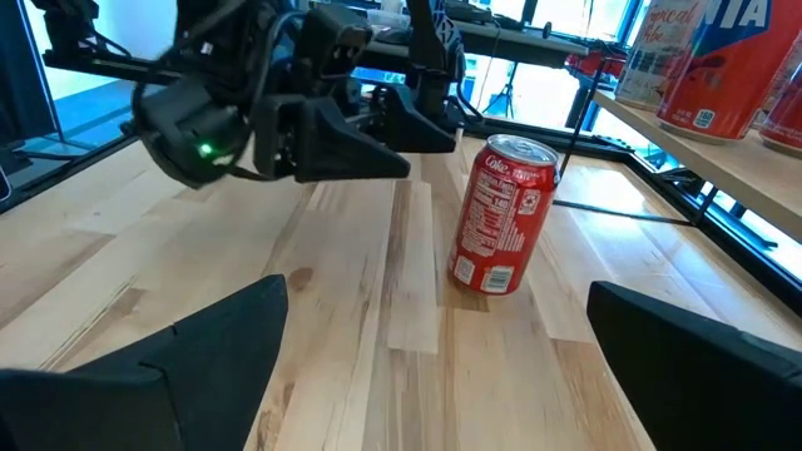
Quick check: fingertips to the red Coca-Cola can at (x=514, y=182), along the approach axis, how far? 18.2 cm.
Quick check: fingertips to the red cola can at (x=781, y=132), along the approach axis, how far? 23.7 cm.
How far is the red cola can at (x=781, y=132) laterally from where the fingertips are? 29.1 cm to the right.
